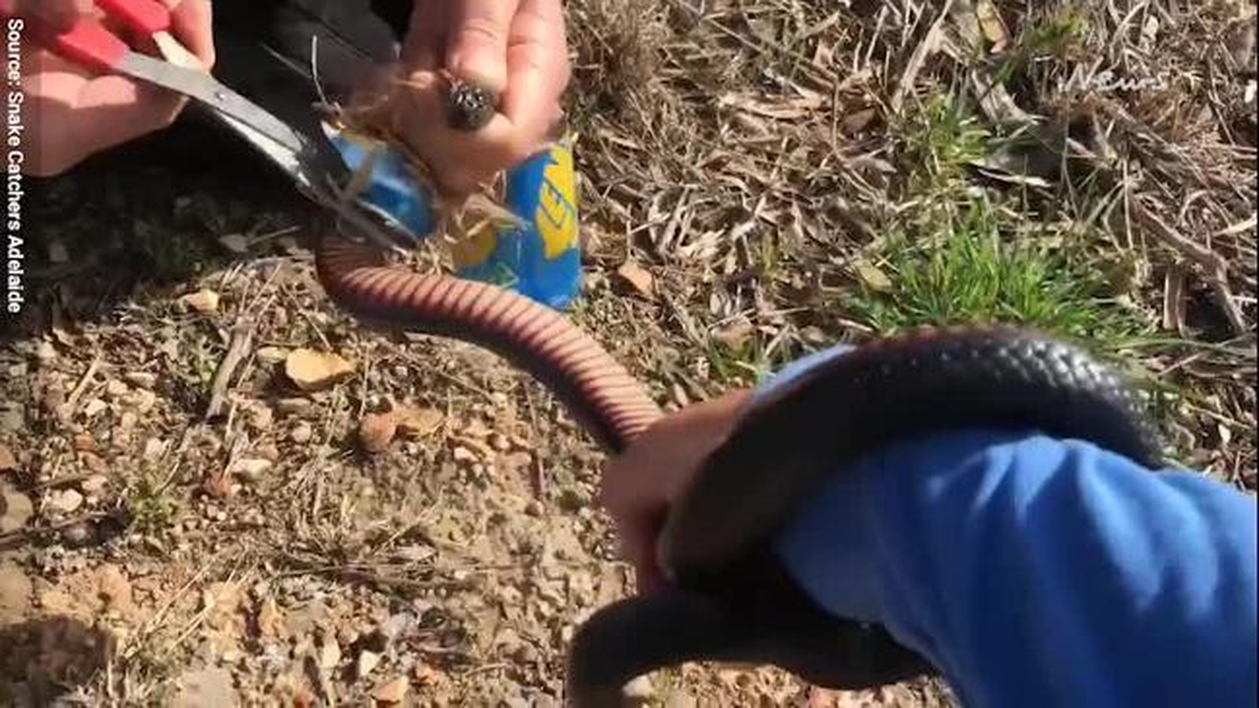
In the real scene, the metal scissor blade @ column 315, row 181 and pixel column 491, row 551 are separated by 21 centimeters, point to point.
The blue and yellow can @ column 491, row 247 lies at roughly 120 centimeters from the camera.
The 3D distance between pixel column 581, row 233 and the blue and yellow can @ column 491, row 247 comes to 7 centimeters.
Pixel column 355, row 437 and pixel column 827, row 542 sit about 42 centimeters from each other.
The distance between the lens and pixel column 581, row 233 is 126 centimeters.
